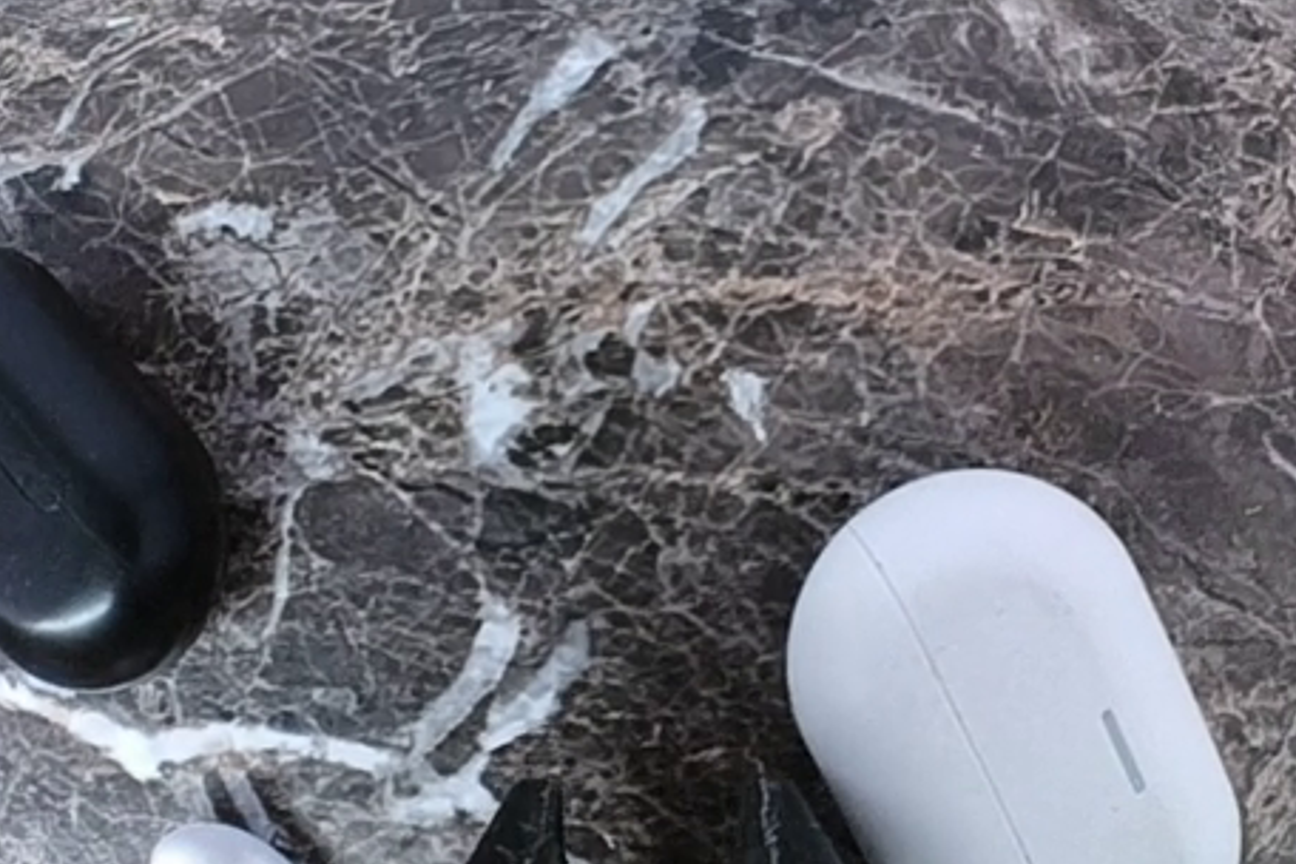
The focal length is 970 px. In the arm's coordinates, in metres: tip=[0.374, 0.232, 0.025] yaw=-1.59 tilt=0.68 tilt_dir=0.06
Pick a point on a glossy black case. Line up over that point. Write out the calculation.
Glossy black case: pixel (52, 481)
Going straight down, the gripper lands at: (657, 790)
Gap right in the image ≈ -0.068 m
Gap up in the image ≈ 0.034 m
Image right, in the arm's axes = (cos(yaw), sin(yaw)) = (cos(-1.59), sin(-1.59)) = (-0.019, -1.000)
Image up, in the arm's axes = (-sin(yaw), cos(yaw)) = (1.000, -0.019)
Move = gap right * image right + gap up * image up = -0.068 * (-0.019, -1.000) + 0.034 * (1.000, -0.019) = (0.035, 0.067) m
New position = tip + move = (0.374, 0.232) + (0.035, 0.067) = (0.409, 0.299) m
Distance to move = sqrt(0.035^2 + 0.067^2) = 0.076 m
Lined up before the move (within 0.02 m)? 0.076 >= 0.02, so no
